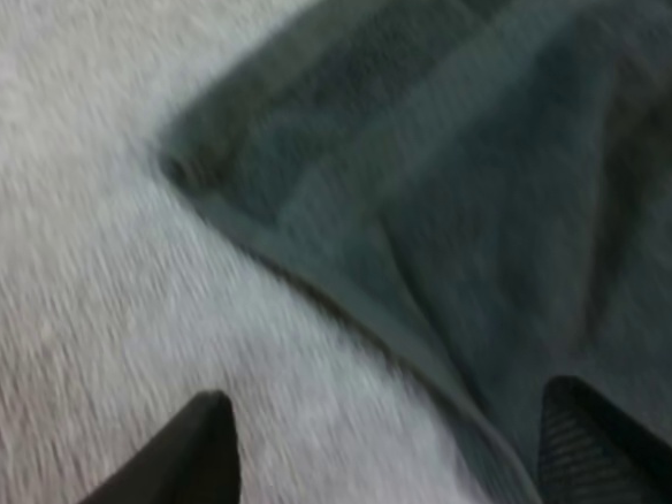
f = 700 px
Question: Depth to pixel x=180, y=27, please. Measure in inches. A rough figure will do. Digits only.
Answer: 9

Question: what depth is pixel x=513, y=375 at
Measure in inches. A rough figure will do. Digits only.
Answer: 8

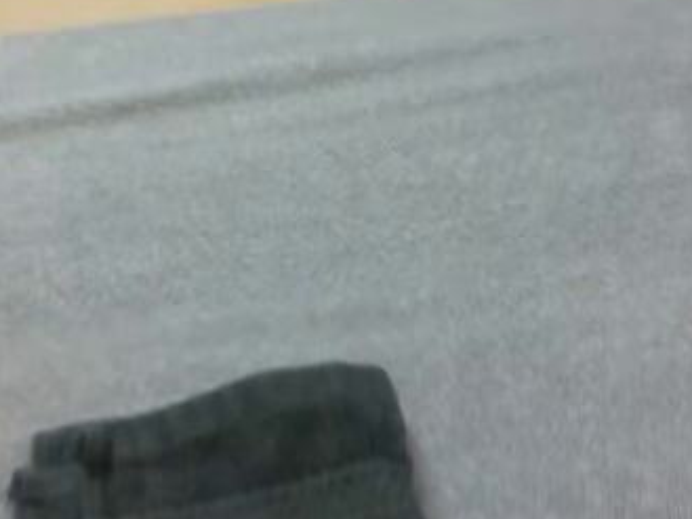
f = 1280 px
Question: Depth to pixel x=217, y=66, please. Measure in inches. A rough figure will do. Digits only.
Answer: 23

Question: what depth is pixel x=217, y=286 at
Measure in inches. A rough figure will do. Digits only.
Answer: 20

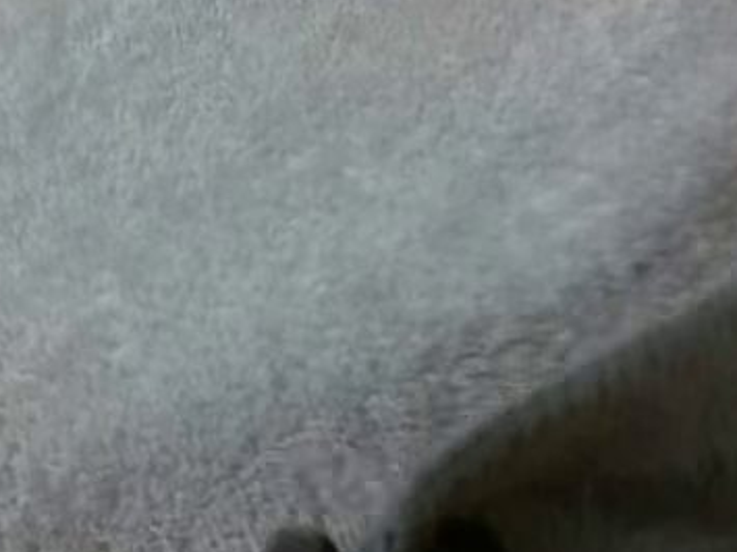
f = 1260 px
Question: Depth to pixel x=283, y=266, please. Measure in inches. A rough figure will do. Digits only.
Answer: 10

Question: what depth is pixel x=28, y=223 at
Measure in inches. A rough figure will do. Digits only.
Answer: 10

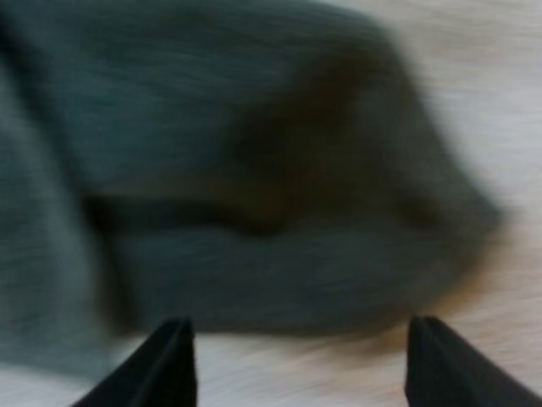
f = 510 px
Question: Depth to pixel x=179, y=70, please. Measure in inches. A rough figure will do. Digits only.
Answer: 8

Question: what depth is pixel x=135, y=165 at
Measure in inches. A rough figure will do. Digits only.
Answer: 8

